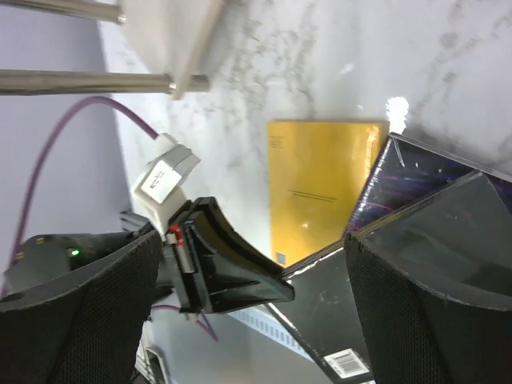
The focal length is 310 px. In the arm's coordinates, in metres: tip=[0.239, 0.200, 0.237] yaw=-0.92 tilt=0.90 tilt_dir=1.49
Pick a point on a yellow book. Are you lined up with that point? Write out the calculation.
Yellow book: at (321, 162)
Going straight down, the gripper lands at: (399, 165)
Gap right in the image: about -0.092 m
Gap up in the image: about -0.013 m
Image right, in the arm's axes = (cos(yaw), sin(yaw)) = (cos(-0.92), sin(-0.92)) = (0.606, -0.796)
Image up, in the arm's axes = (-sin(yaw), cos(yaw)) = (0.796, 0.606)
Move = gap right * image right + gap up * image up = -0.092 * (0.606, -0.796) + (-0.013) * (0.796, 0.606) = (-0.066, 0.065) m
Goal = tip + move = (0.239, 0.200) + (-0.066, 0.065) = (0.173, 0.265) m
Distance to move = sqrt((-0.066)^2 + 0.065^2) = 0.093 m
Lined up (within 0.02 m)? 0.093 >= 0.02, so no
